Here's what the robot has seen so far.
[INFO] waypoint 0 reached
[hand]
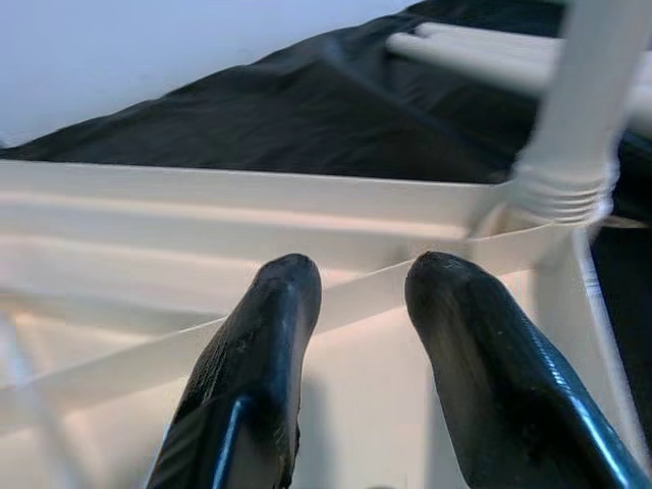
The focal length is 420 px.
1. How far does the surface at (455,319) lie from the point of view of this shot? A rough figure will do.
7 cm
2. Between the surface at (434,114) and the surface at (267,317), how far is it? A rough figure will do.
44 cm
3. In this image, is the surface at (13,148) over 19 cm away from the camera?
yes
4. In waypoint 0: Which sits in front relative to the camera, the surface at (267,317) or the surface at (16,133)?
the surface at (267,317)
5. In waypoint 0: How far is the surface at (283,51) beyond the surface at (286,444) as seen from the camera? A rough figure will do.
50 cm
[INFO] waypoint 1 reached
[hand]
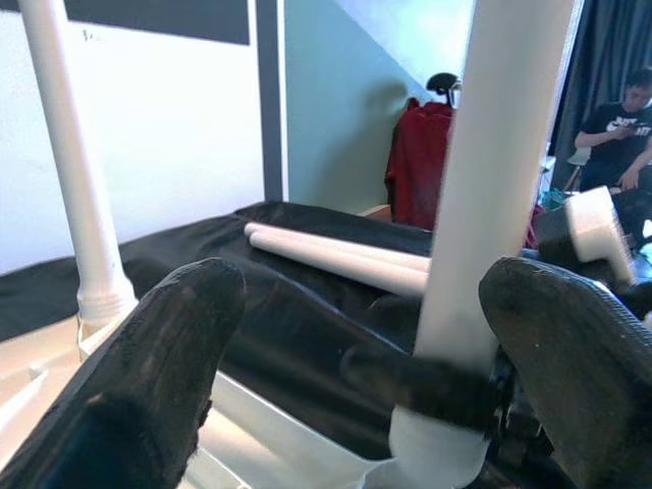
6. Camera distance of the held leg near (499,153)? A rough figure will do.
16 cm
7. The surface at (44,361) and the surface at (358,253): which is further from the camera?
the surface at (358,253)
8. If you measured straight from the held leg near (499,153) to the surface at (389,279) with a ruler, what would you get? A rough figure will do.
40 cm
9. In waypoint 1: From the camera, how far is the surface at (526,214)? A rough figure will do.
17 cm
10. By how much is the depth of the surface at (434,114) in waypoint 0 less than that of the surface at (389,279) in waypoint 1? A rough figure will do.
10 cm
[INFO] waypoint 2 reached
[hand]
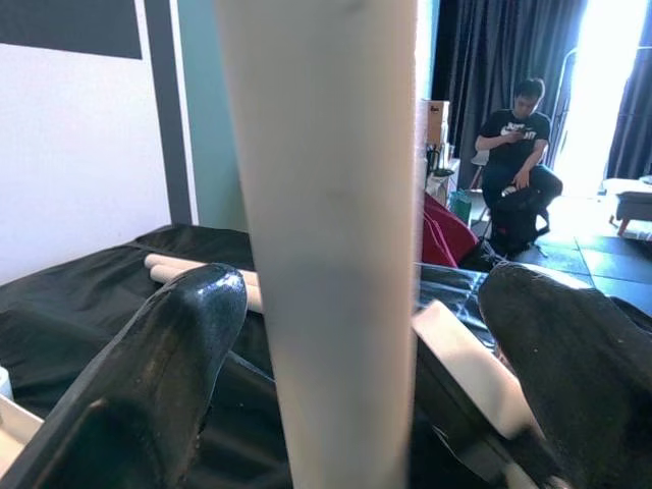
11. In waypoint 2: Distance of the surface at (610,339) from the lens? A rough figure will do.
7 cm
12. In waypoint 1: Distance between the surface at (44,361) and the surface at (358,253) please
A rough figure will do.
40 cm
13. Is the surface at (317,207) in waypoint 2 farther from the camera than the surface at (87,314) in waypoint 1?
no
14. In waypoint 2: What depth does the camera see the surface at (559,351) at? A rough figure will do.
7 cm
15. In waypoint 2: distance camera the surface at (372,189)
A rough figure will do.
7 cm
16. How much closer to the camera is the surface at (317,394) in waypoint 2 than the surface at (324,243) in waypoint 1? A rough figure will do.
58 cm
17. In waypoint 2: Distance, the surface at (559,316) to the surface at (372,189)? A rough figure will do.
4 cm
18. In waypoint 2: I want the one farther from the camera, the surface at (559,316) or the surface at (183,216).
the surface at (183,216)
